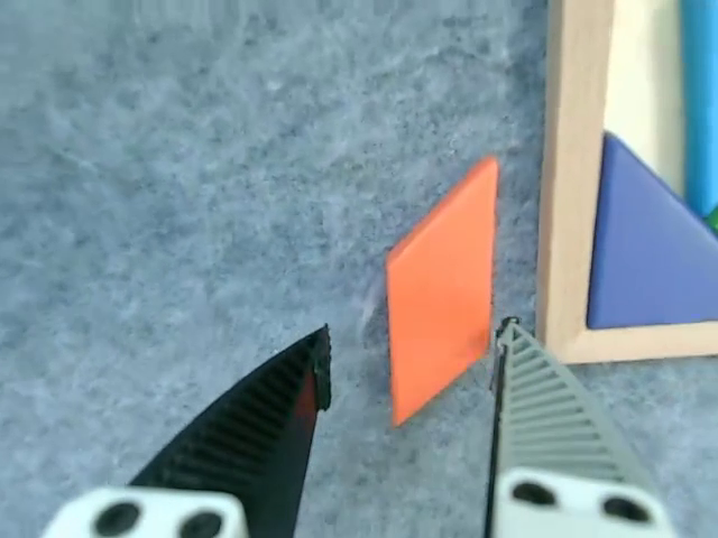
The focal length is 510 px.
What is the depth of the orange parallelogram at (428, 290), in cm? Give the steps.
Physical size ≈ 2.6 cm
Edges: (386, 289), (491, 293)
Size in pixels = √((491 − 386)² + (293 − 289)²) = 105 px
Depth = focal length × physical size / size in pixels = 510 × 2.6 / 105 = 12.6 cm
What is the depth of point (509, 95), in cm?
11.3
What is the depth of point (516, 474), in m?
0.08
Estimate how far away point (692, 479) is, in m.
0.15
